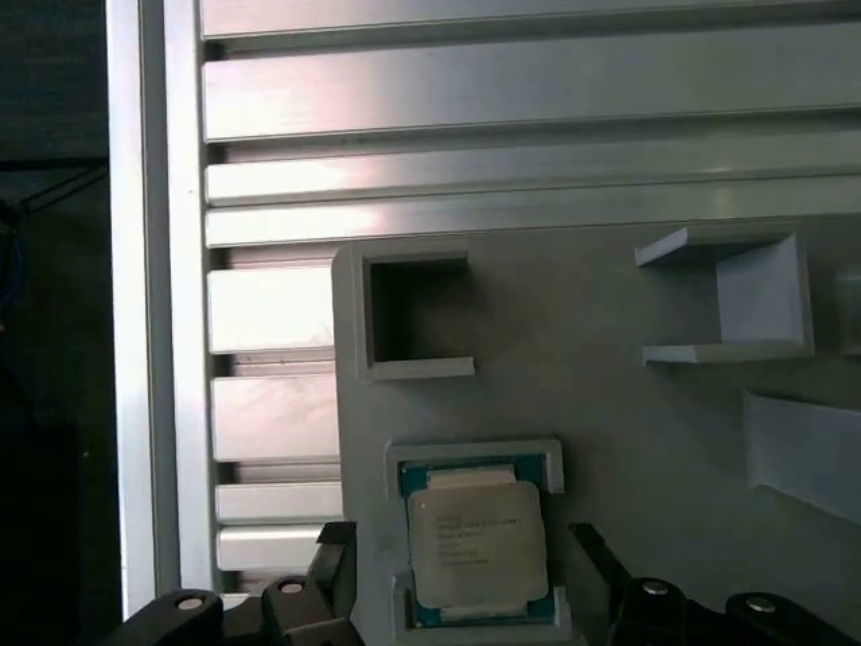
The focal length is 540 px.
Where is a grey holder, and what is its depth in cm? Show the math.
Position in the image: (760, 263)
Endpoints: (718, 225), (729, 362)
Apparent span = sqrt((729 - 718)^2 + (362 - 225)^2) = 137 px
Real span: about 3.8 cm
Distance = focal length * real span / apparent span = 540 * 3.8 / 137 = 15.0 cm
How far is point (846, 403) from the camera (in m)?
0.183
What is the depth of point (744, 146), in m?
0.192
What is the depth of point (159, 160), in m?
0.202
